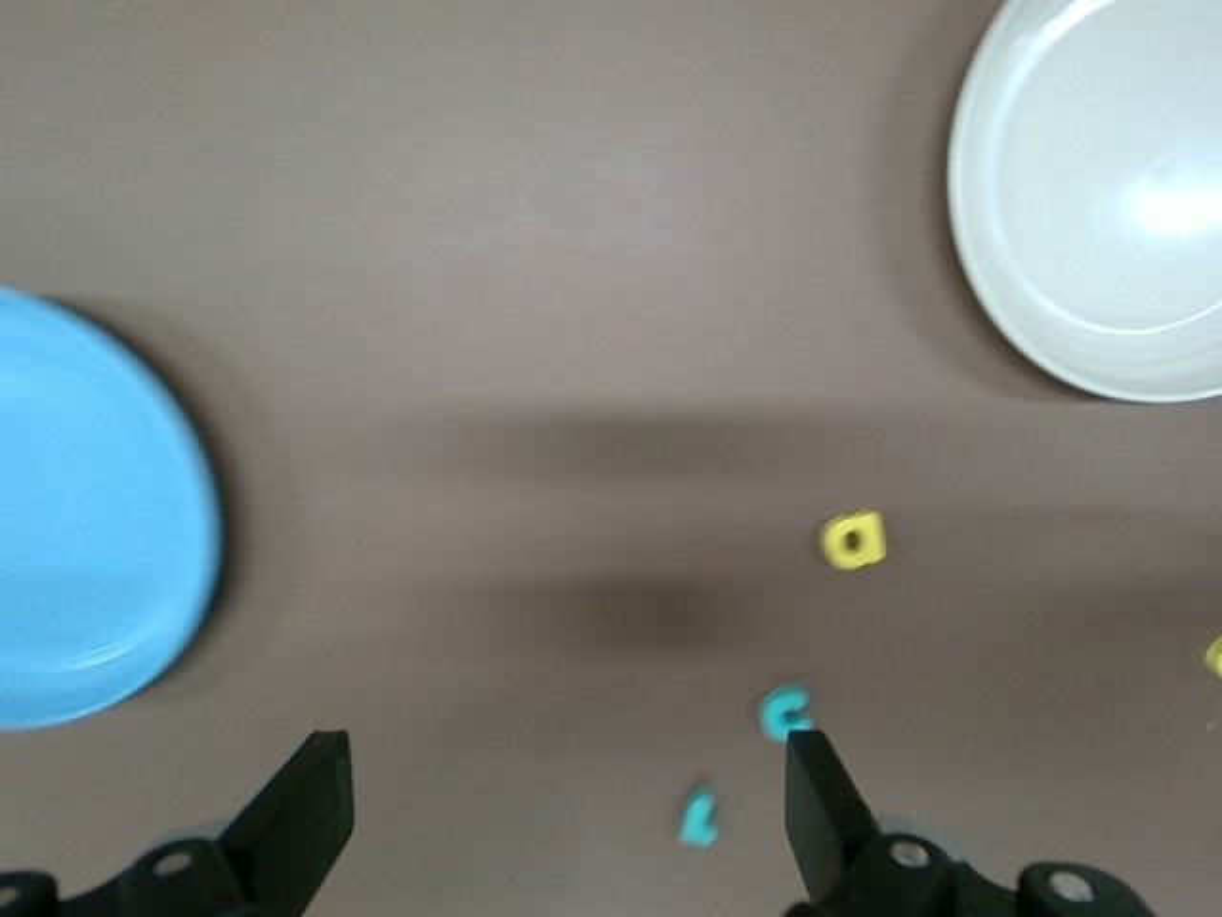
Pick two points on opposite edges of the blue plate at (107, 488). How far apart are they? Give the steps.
Physical size ≈ 16.7 cm
Edges: (110, 337), (110, 703)
Size in the image = 703 - 337 = 366 px
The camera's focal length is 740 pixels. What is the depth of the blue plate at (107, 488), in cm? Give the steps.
Distance = focal length · physical size / size in the image = 740 · 16.7 / 366 = 33.8 cm
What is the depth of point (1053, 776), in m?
0.379
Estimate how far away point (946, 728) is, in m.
0.372
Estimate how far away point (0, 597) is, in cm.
34.2
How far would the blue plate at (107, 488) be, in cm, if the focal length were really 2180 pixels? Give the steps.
Distance = focal length · physical size / size in the image = 2180 · 16.7 / 366 = 99.5 cm
